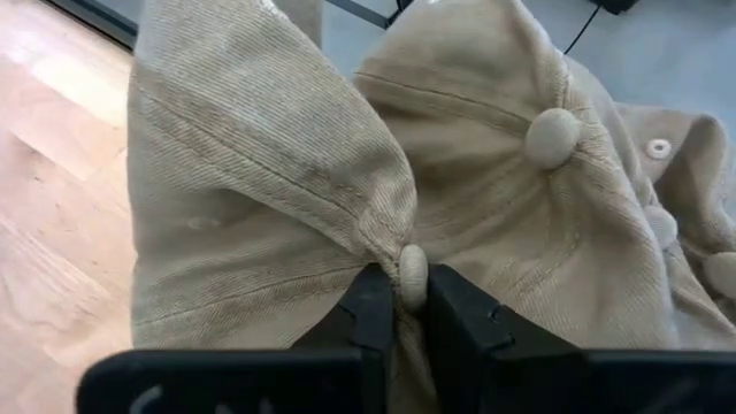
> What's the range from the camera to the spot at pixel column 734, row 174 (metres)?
The distance between the lens and the spot at pixel column 734, row 174 is 0.141m.
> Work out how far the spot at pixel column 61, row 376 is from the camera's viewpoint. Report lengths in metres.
Seen from the camera, the spot at pixel column 61, row 376 lies at a depth of 0.224m.
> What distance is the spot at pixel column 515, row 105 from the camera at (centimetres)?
The camera is separated from the spot at pixel column 515, row 105 by 11.2cm.
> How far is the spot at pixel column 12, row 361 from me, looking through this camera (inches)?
Measured from the camera, the spot at pixel column 12, row 361 is 8.9in away.
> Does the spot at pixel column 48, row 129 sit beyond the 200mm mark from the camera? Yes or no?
Yes.
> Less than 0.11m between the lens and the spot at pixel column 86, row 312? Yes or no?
No.
